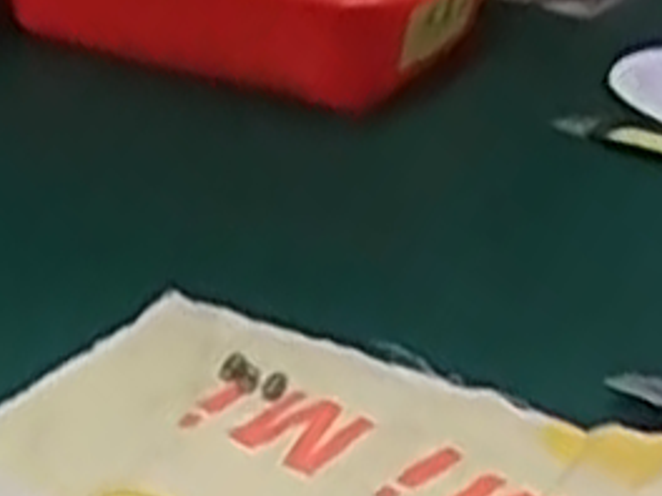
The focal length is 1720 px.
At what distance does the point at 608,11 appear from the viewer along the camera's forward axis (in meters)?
0.88

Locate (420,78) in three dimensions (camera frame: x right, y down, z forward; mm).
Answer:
(37, -71, 727)

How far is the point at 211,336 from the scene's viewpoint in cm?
54.1

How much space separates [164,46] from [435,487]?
0.32 meters

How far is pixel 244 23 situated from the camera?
2.286 ft

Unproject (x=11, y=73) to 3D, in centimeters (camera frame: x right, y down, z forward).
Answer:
(-14.7, -8.0, 78.3)

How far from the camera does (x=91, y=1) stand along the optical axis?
2.426 ft

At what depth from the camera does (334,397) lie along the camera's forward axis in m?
0.51

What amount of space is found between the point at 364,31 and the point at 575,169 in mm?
102

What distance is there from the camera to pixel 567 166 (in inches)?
27.85

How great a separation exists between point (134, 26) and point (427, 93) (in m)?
0.13

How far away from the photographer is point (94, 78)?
30.69 inches

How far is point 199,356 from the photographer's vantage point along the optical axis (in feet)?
1.74

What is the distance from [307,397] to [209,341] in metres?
0.05

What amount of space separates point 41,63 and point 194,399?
12.77 inches

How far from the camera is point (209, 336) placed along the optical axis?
541 millimetres

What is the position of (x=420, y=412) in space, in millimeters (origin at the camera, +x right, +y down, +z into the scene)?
(25, 47, 502)

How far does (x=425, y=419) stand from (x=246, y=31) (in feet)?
0.82
